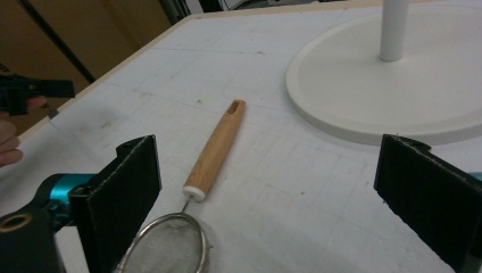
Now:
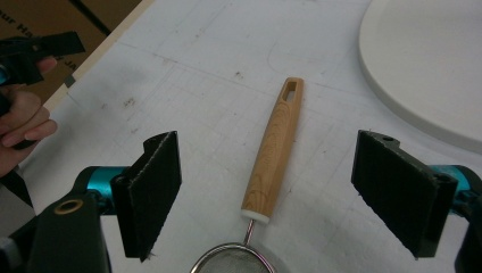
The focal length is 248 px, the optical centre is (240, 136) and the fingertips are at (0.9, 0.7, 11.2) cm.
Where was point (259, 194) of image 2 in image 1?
[198, 175]
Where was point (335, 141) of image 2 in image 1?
[263, 141]
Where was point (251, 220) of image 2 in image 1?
[190, 194]
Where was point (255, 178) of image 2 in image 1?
[196, 164]
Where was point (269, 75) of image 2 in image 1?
[223, 101]
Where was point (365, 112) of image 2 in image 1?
[287, 121]
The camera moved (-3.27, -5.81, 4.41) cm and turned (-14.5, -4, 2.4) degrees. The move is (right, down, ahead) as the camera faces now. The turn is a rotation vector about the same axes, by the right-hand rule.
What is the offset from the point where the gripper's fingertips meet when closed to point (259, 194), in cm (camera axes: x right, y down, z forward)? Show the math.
In image 1: (198, 175)
Lens distortion: small
With the camera's turn undone = (198, 175) rotated by (14.5, 4, -2.4) degrees = (216, 113)
Shift in y = 113 - 194 = -81 px
Pixels from centre = 113 - 136 = -23 px
Depth = (focal length × move down - pixels from centre × move ahead) / shift = (248 × (-5.81) - (-23) × 4.41) / (-81) = (-1440.88 - (-101.43)) / (-81) = -1339.45 / (-81) = 16.5 cm
Right of the camera = (x - centre x) × depth / focal length = (259 - 240) × 16.5 / 248 = 1.3 cm
Down from the camera = (y - centre y) × depth / focal length = (194 - 136) × 16.5 / 248 = 3.9 cm
From the fingertips = (right, down, depth) - fingertips = (1.3, 3.9, 16.5) - (0.9, 0.7, 11.2) = (0.4, 3.2, 5.3) cm
Between the fingers? no
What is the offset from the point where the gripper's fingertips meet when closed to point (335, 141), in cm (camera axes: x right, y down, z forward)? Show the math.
In image 1: (263, 141)
Lens distortion: small
With the camera's turn undone = (263, 141) rotated by (14.5, 4, -2.4) degrees = (280, 76)
Shift in y = 76 - 141 = -65 px
Pixels from centre = 76 - 136 = -60 px
Depth = (focal length × move down - pixels from centre × move ahead) / shift = (248 × (-5.81) - (-60) × 4.41) / (-65) = (-1440.88 - (-264.6)) / (-65) = -1176.28 / (-65) = 18.1 cm
Right of the camera = (x - centre x) × depth / focal length = (335 - 240) × 18.1 / 248 = 6.9 cm
Down from the camera = (y - centre y) × depth / focal length = (141 - 136) × 18.1 / 248 = 0.4 cm
From the fingertips = (right, down, depth) - fingertips = (6.9, 0.4, 18.1) - (0.9, 0.7, 11.2) = (6.0, -0.3, 6.9) cm
Between the fingers? no
